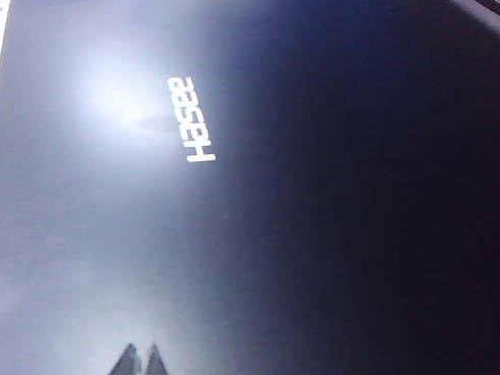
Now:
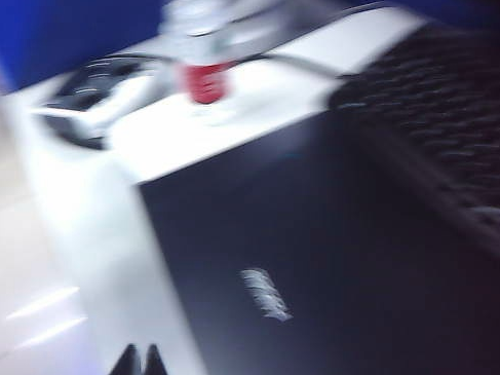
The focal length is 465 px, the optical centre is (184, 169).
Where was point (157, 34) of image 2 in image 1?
out of view
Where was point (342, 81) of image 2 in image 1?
out of view
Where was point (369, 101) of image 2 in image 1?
out of view
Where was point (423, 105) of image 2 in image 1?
out of view
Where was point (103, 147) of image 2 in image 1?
hidden
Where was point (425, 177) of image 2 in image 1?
out of view
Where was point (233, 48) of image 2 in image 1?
out of view
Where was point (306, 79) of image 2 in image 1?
out of view
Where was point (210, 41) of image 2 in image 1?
out of view
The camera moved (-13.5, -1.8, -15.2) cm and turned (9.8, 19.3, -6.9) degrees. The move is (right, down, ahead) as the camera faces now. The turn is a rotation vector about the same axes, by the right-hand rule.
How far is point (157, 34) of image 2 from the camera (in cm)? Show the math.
Match in image 1: out of view, so can't triangulate
Depth ≈ 78.2 cm
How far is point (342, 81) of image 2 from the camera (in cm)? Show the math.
Match in image 1: out of view, so can't triangulate
Depth ≈ 55.8 cm
